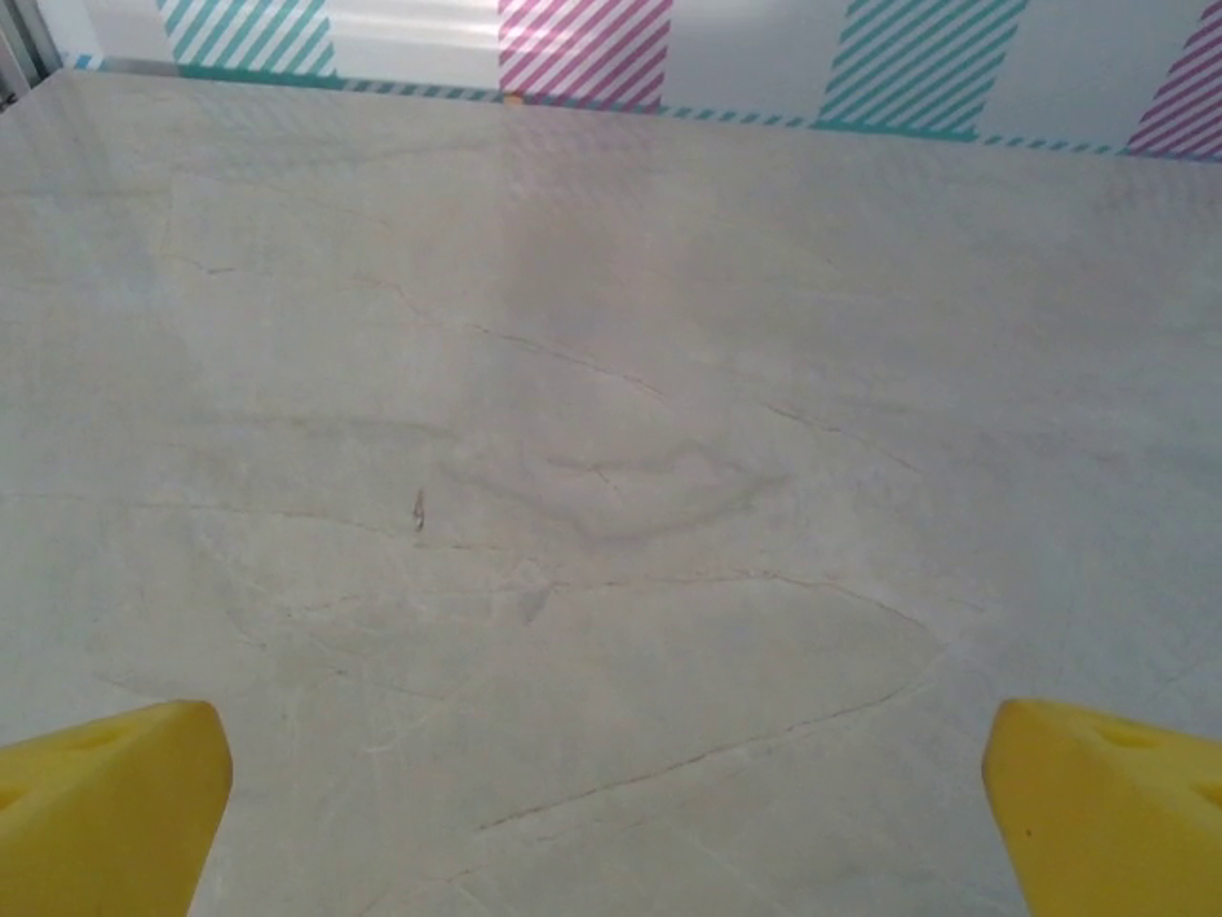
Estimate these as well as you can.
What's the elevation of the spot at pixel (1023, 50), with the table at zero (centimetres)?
4
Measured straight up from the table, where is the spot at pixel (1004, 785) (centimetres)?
7
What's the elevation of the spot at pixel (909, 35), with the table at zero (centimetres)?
4
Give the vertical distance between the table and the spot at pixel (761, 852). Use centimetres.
0
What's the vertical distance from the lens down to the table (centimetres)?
16
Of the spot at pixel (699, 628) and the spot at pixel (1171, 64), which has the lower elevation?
spot at pixel (699, 628)
